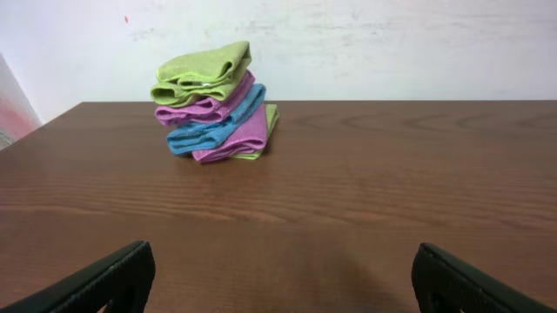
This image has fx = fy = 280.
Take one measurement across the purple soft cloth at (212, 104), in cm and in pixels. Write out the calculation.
Physical size ≈ 14.0 cm
Edges: (164, 124), (249, 89)
Apparent size = √((249 − 164)² + (124 − 89)²) = 92 px
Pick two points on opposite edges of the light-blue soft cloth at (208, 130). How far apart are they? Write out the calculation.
Physical size ≈ 17.1 cm
Edges: (171, 151), (263, 100)
Apparent size = √((263 − 171)² + (151 − 100)²) = 105 px
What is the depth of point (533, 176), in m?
0.37
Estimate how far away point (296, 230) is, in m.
0.32
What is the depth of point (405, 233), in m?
0.30
